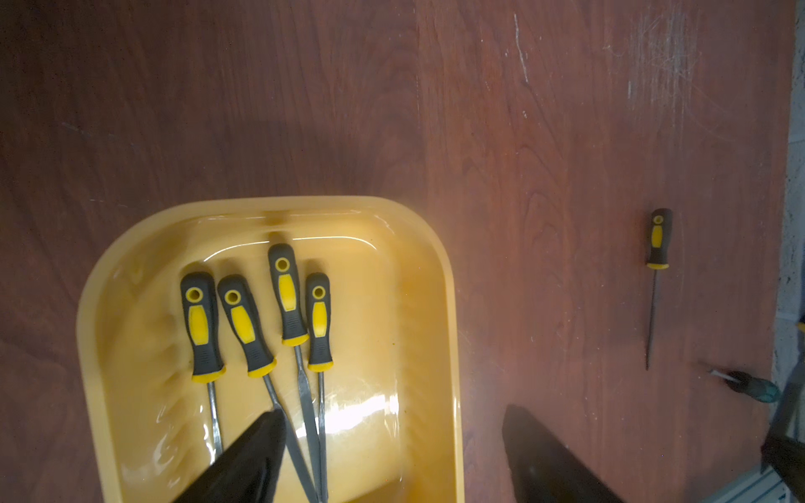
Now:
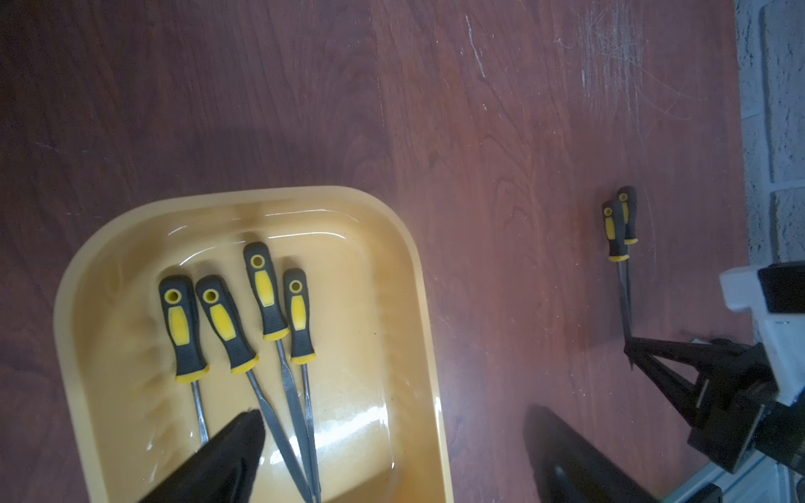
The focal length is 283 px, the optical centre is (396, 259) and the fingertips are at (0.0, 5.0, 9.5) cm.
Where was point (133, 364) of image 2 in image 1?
[152, 362]
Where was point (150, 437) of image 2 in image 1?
[165, 434]
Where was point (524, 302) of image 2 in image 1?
[545, 321]
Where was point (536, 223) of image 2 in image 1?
[566, 240]
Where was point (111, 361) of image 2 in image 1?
[129, 356]
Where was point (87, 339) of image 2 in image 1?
[108, 335]
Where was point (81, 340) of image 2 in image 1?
[103, 336]
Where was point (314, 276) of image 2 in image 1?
[338, 281]
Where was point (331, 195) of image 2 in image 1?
[361, 204]
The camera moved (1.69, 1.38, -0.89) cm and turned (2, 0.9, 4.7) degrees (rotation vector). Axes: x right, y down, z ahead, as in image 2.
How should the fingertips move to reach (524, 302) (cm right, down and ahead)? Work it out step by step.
In image 1: (545, 321)
Lens distortion: small
With the camera's turn undone = (545, 321) rotated by (-2, -0.9, -4.7) degrees = (545, 319)
Disparity in x = 545 - 524 = 21 px
Pixels from centre = 545 - 396 = 149 px
Depth = (focal length * move right - pixels from centre * move ahead) / disparity = (283 * 1.69 - 149 * (-0.89)) / 21 = (478.27 - (-132.61)) / 21 = 610.88 / 21 = 29.1 cm
Right of the camera ≈ 13.3 cm
Down from the camera ≈ 4.2 cm
From the fingertips = (right, down, depth) - fingertips = (13.3, 4.2, 29.1) - (0.0, 5.0, 9.5) = (13.3, -0.8, 19.6) cm
Between the fingers? no
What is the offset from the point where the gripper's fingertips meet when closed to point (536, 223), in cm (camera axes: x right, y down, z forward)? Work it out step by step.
In image 1: (566, 240)
Lens distortion: small
With the camera's turn undone = (566, 240) rotated by (-2, -0.9, -4.7) degrees = (558, 237)
Disparity in x = 558 - 536 = 22 px
Pixels from centre = 558 - 396 = 162 px
Depth = (focal length * move right - pixels from centre * move ahead) / disparity = (283 * 1.69 - 162 * (-0.89)) / 22 = (478.27 - (-144.18)) / 22 = 622.45 / 22 = 28.3 cm
Right of the camera ≈ 14.1 cm
Down from the camera ≈ -3.4 cm
From the fingertips = (right, down, depth) - fingertips = (14.1, -3.4, 28.3) - (0.0, 5.0, 9.5) = (14.1, -8.4, 18.8) cm
Between the fingers? no
